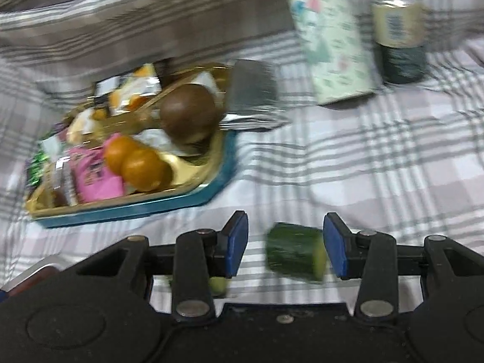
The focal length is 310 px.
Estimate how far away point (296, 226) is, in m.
0.205
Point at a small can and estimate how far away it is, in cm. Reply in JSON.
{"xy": [399, 34], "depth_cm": 28.7}
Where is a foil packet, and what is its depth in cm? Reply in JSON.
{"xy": [254, 93], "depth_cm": 33.1}
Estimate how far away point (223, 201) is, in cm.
24.7
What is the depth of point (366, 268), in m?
0.074
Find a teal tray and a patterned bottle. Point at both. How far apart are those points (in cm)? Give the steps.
Teal tray: pixel (212, 190), depth ≈ 26.2 cm
Patterned bottle: pixel (329, 26), depth ≈ 29.0 cm
Gap across the image ≈ 18.7 cm
Depth gap = 29.0 - 26.2 = 2.8 cm
Distance = sqrt(gap across the image^2 + depth gap^2) = sqrt(18.7^2 + 2.8^2) = 18.9 cm
